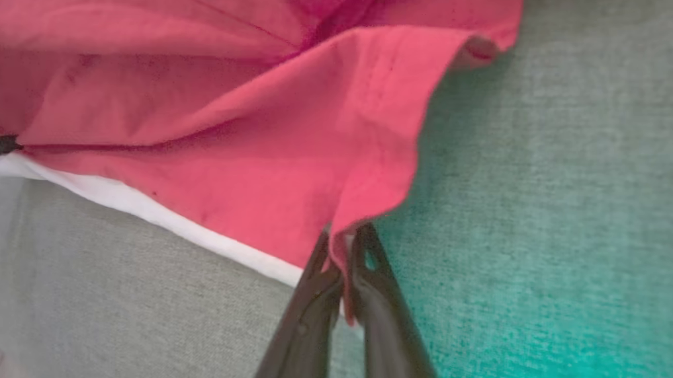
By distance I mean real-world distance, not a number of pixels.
So how far is the spot at (311, 110) from the spot at (10, 319)? Answer in a sentence.
Answer: Measured point to point, the spot at (311, 110) and the spot at (10, 319) are 0.258 m apart.
So how far is the spot at (274, 223) from the spot at (644, 76)? Answer in a sentence.
Answer: Measured point to point, the spot at (274, 223) and the spot at (644, 76) are 0.113 m apart.
So how far is the spot at (368, 73) from the spot at (512, 23)? Answer in a sentence.
Answer: Measured point to point, the spot at (368, 73) and the spot at (512, 23) are 0.046 m apart.
Which is nearer to us in this shot, the spot at (10, 319) or the spot at (274, 223)? Answer in a sentence.
Answer: Weighing the spot at (10, 319) against the spot at (274, 223) for camera distance, the nearer is the spot at (274, 223).
The spot at (311, 110) vs the spot at (48, 147): is the first one nearer the camera? Yes or no?
Answer: Yes.
